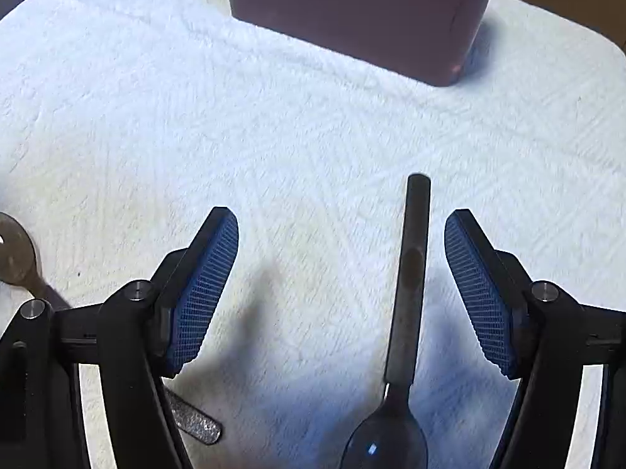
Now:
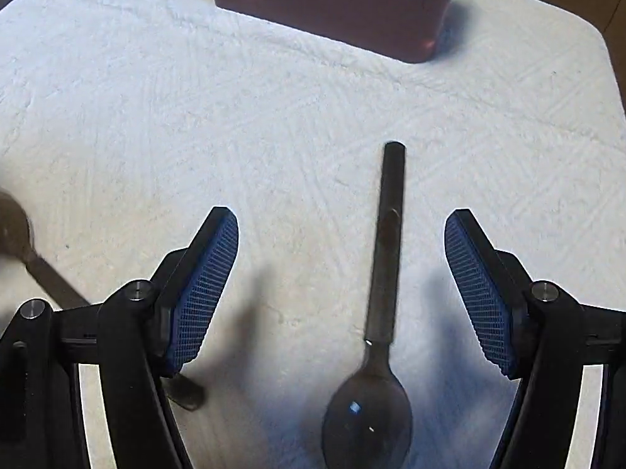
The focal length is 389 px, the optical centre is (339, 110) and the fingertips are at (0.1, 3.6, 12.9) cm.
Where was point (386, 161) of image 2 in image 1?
[411, 194]
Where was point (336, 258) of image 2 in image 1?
[357, 296]
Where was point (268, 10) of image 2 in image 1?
[288, 24]
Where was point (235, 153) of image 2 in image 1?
[253, 181]
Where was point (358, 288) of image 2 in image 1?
[379, 328]
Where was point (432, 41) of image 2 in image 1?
[459, 65]
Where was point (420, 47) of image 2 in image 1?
[446, 70]
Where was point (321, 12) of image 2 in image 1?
[343, 30]
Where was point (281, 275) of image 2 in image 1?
[300, 313]
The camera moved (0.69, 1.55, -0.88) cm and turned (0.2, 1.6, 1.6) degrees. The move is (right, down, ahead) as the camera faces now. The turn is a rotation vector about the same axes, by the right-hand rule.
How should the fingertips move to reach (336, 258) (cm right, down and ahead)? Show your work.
Match in image 1: (357, 296)
Lens distortion: too large to triangulate
Depth by eye ≈ 16.2 cm
Right of the camera ≈ -0.1 cm
Down from the camera ≈ 6.5 cm
Offset = (right, down, depth) - fingertips = (-0.1, 6.5, 16.2) - (0.1, 3.6, 12.9) = (-0.2, 2.9, 3.3) cm
Would the fingertips close on that exact spot? no
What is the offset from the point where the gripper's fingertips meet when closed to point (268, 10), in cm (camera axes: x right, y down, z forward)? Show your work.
Match in image 1: (288, 24)
Lens distortion: too large to triangulate
Depth by eye ≈ 27.1 cm
Right of the camera ≈ -5.1 cm
Down from the camera ≈ -7.3 cm
Offset = (right, down, depth) - fingertips = (-5.1, -7.3, 27.1) - (0.1, 3.6, 12.9) = (-5.2, -10.9, 14.2) cm
Would the fingertips close on that exact spot? no
